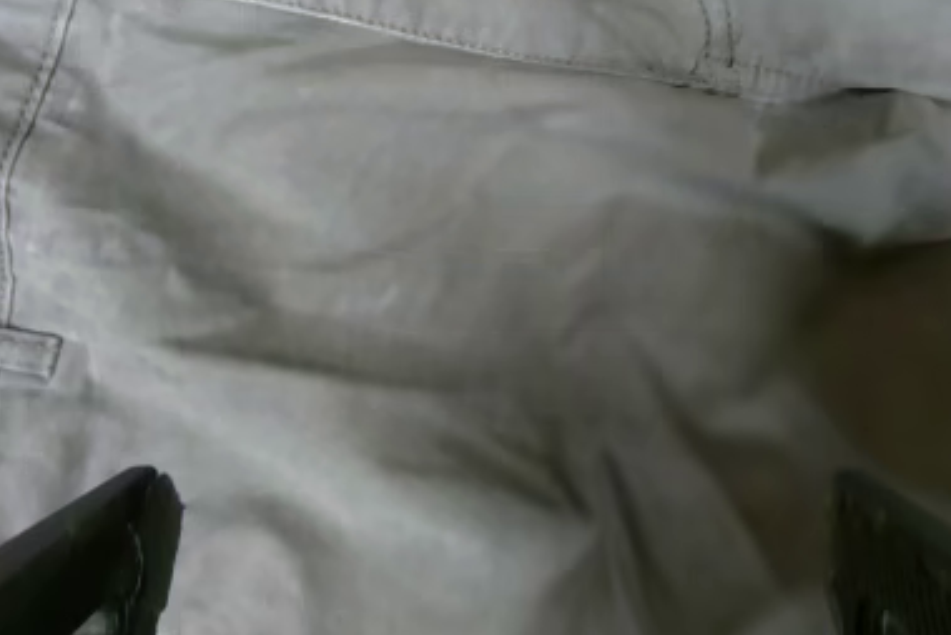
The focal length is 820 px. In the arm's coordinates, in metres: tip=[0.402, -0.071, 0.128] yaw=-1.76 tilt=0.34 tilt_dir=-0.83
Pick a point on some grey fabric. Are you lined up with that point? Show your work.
Grey fabric: at (309, 239)
Spot straight below the gripper: (398, 252)
Gap right in the picture ≈ -0.024 m
Gap up in the picture ≈ 0.005 m
Picture right, in the arm's axes = (cos(yaw), sin(yaw)) = (cos(-1.76), sin(-1.76)) = (-0.188, -0.982)
Picture up, in the arm's axes = (-sin(yaw), cos(yaw)) = (0.982, -0.188)
Move = gap right × picture right + gap up × picture up = -0.024 × (-0.188, -0.982) + 0.005 × (0.982, -0.188) = (0.009, 0.023) m
Goal = tip + move = (0.402, -0.071) + (0.009, 0.023) = (0.411, -0.048) m
Distance to move = √(0.009² + 0.023²) = 0.025 m
Lined up (within 0.02 m)? 0.025 ≥ 0.02, so no
